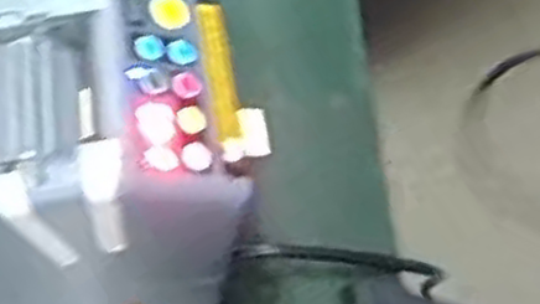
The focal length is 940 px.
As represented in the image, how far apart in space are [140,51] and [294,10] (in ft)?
0.676

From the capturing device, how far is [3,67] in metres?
0.382

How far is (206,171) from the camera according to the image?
0.363m

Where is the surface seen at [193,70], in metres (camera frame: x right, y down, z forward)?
(-0.031, -0.034, 0.386)

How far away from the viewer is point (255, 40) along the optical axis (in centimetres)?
56.3

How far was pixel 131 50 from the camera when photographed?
0.381m

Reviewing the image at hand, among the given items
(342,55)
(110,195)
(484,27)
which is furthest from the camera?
(484,27)

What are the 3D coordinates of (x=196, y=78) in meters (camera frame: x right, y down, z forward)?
(-0.030, -0.030, 0.384)

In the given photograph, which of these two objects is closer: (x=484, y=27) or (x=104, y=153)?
(x=104, y=153)

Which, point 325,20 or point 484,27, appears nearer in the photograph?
point 325,20

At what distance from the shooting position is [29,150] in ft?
1.180

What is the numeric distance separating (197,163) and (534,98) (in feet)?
3.585

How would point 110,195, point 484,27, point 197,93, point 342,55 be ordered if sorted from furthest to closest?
point 484,27 > point 342,55 > point 197,93 > point 110,195

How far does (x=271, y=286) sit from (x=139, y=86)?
5.94 inches

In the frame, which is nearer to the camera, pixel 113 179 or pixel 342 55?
pixel 113 179

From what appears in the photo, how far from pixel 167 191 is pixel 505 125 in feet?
3.546

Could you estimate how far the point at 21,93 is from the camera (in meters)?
0.376

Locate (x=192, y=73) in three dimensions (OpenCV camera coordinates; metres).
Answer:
(-0.032, -0.032, 0.385)

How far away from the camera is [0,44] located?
0.390 metres

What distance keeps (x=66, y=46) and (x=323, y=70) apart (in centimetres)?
19.5

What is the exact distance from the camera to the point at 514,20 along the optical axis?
1355 mm

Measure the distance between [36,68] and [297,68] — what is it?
0.203m

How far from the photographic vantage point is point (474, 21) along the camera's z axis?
1.349 metres
